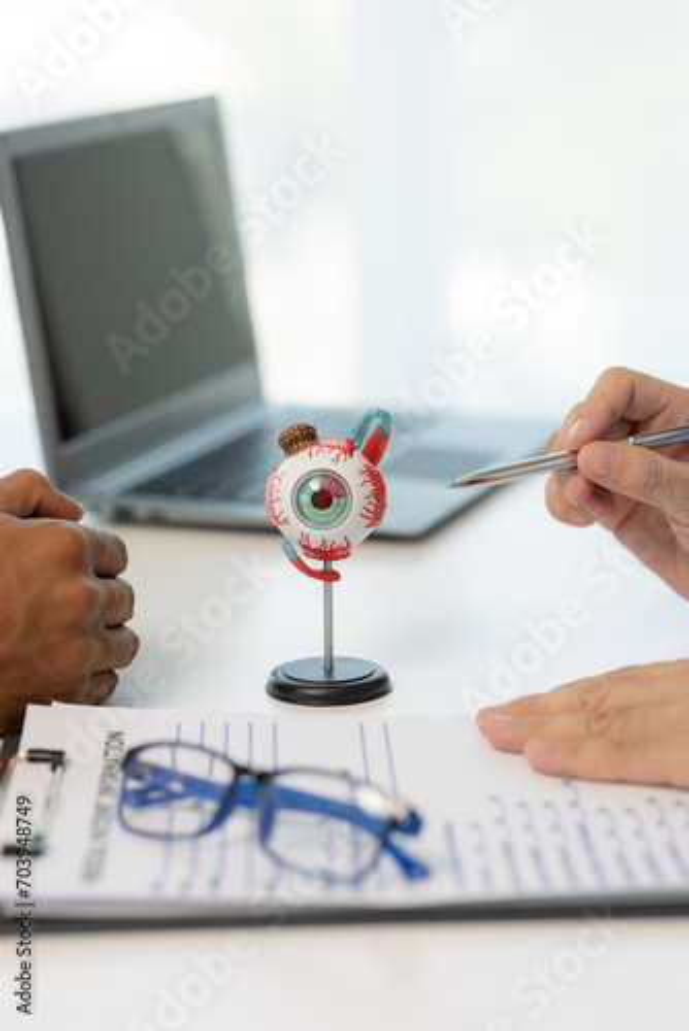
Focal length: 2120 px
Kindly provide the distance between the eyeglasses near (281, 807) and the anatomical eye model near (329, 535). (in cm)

Approx. 20cm.

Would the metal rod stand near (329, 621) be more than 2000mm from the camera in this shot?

No.

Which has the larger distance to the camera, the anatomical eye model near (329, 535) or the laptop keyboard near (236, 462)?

The laptop keyboard.

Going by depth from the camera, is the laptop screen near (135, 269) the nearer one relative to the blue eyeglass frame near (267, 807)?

No.

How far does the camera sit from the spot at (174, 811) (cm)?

Approx. 95cm.

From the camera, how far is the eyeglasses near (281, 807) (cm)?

Approx. 94cm.

